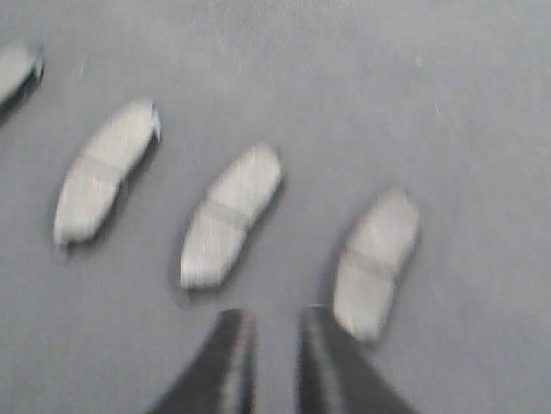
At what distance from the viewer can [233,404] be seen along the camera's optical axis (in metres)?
0.08

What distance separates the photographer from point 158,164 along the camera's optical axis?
0.39 m

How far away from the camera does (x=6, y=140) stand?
396 millimetres

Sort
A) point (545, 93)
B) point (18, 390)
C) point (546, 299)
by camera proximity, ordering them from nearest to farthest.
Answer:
point (18, 390) → point (546, 299) → point (545, 93)

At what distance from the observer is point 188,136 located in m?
0.40

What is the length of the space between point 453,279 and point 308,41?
199mm

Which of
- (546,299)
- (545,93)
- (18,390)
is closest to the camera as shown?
(18,390)

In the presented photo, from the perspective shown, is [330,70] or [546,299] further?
[330,70]

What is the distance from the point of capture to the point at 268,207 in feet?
1.24

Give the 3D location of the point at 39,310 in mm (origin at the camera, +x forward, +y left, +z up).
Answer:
(349, 138, -60)

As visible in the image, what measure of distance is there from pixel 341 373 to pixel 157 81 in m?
0.36

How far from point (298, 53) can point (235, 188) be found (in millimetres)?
120

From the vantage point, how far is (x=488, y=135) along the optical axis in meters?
0.40

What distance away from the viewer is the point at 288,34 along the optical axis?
43.8 cm

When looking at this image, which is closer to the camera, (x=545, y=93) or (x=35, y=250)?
(x=35, y=250)

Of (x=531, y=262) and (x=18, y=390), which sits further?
(x=531, y=262)

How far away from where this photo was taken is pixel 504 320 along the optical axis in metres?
0.35

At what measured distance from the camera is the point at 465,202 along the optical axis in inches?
15.03

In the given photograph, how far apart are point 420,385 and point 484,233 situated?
10.4 cm

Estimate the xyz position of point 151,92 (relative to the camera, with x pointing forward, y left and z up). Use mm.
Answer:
(414, 86, 80)

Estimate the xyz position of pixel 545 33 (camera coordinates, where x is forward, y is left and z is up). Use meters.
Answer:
(0.443, -0.199, 0.129)

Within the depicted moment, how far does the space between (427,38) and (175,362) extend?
289mm

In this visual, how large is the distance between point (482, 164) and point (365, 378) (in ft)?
1.08
